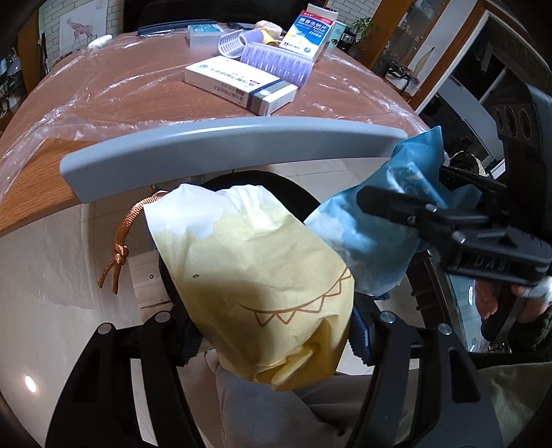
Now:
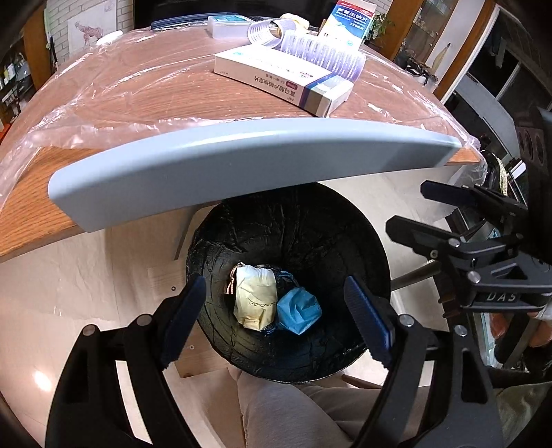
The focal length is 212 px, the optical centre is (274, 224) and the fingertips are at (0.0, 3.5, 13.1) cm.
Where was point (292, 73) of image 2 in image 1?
[243, 82]
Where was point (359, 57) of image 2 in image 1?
[307, 64]
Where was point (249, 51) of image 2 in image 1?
[213, 63]
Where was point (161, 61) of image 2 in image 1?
[144, 69]
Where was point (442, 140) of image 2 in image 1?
[381, 130]
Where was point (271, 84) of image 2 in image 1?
[226, 91]
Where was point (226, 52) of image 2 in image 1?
[194, 65]
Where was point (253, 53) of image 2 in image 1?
[216, 66]
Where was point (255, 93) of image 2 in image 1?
[213, 99]
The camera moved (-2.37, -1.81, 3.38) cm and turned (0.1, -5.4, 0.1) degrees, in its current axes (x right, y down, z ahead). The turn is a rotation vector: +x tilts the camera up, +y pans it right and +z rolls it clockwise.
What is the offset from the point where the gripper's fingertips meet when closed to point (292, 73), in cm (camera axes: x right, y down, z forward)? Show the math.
Same point in image 1: (243, 82)
Lens distortion: too large to triangulate
Depth ≈ 10.9 cm
Right of the camera ≈ 1.2 cm
Down from the camera ≈ -9.6 cm
From the fingertips = (right, down, depth) - fingertips = (1.2, -9.6, 10.9) - (0.0, 3.5, 13.1) = (1.2, -13.1, -2.2) cm
Is that point where the fingertips would close? no
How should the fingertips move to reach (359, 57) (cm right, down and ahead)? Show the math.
Same point in image 1: (307, 64)
Lens distortion: too large to triangulate
Depth ≈ 12.4 cm
Right of the camera ≈ 7.1 cm
Down from the camera ≈ -13.9 cm
From the fingertips = (right, down, depth) - fingertips = (7.1, -13.9, 12.4) - (0.0, 3.5, 13.1) = (7.1, -17.4, -0.7) cm
Is that point where the fingertips would close? no
